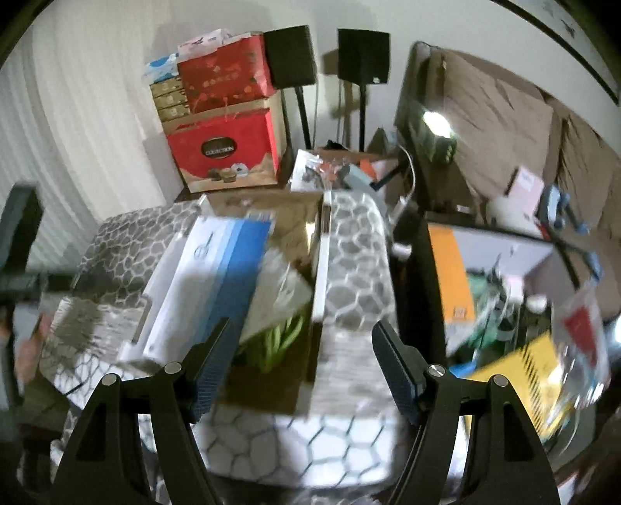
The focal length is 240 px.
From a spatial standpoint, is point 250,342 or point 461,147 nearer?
point 250,342

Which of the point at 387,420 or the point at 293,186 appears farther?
the point at 293,186

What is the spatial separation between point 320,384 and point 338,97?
1.08 m

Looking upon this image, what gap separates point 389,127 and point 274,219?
910 mm

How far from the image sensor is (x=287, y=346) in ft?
0.66

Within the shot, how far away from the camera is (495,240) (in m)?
0.27

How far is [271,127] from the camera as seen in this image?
0.63m

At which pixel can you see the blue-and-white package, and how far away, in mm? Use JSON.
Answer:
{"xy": [217, 279], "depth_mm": 223}

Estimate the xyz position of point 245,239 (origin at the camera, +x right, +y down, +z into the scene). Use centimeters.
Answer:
(-6.2, -2.0, 24.6)

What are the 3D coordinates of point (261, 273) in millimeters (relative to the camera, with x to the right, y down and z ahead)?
(-41, 14, 223)

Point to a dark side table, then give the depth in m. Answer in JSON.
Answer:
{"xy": [505, 272], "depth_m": 0.303}

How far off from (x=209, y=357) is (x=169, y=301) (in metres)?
0.17

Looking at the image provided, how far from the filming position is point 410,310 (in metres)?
0.29

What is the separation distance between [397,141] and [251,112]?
535 millimetres

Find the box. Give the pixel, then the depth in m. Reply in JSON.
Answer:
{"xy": [322, 272], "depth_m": 0.212}

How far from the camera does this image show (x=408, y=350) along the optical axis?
8.3cm

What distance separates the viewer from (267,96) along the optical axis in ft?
1.97

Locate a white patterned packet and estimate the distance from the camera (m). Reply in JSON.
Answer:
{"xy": [280, 291], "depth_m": 0.210}

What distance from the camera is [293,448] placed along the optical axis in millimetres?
164

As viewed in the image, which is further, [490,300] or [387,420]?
[490,300]

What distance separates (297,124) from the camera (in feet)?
3.06
